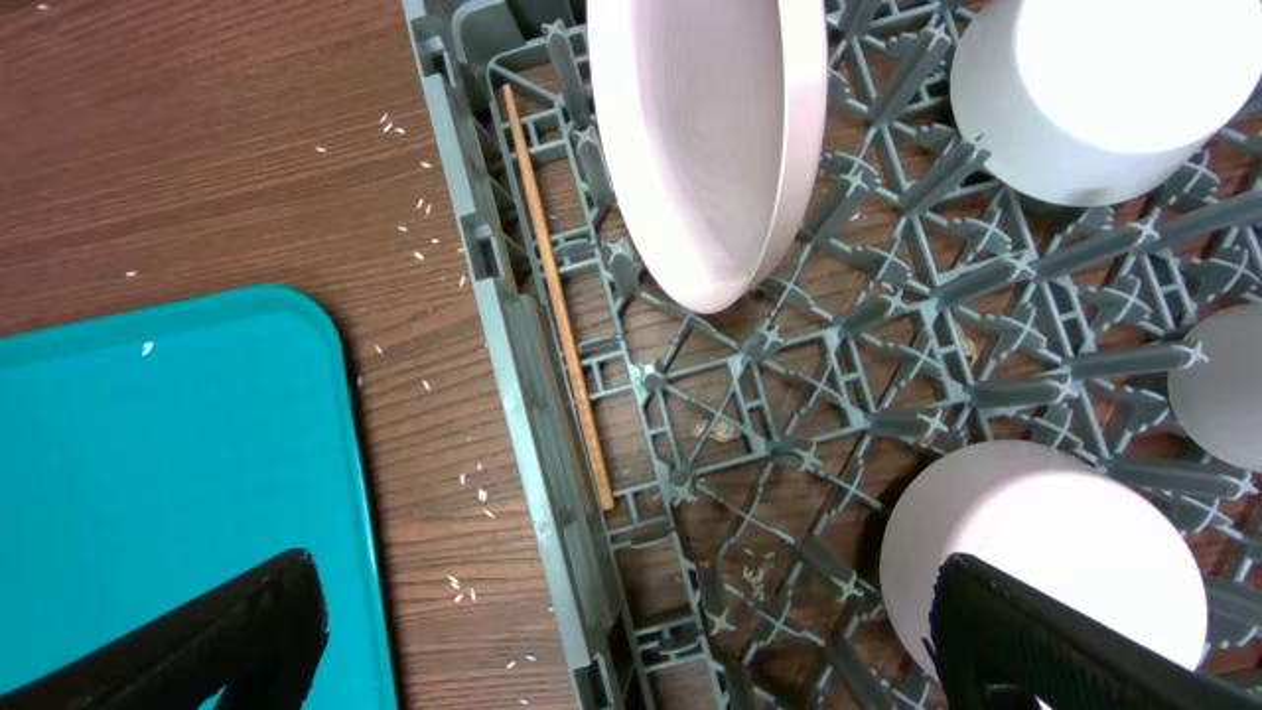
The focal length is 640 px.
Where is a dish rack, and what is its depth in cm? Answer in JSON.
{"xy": [971, 314], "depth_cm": 32.8}
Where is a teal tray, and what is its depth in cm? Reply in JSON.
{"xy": [182, 470], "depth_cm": 37.4}
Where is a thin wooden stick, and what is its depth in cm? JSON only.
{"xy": [515, 119], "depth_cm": 35.6}
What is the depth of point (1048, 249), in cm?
32.8
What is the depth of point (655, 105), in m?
0.299
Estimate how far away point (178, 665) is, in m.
0.066
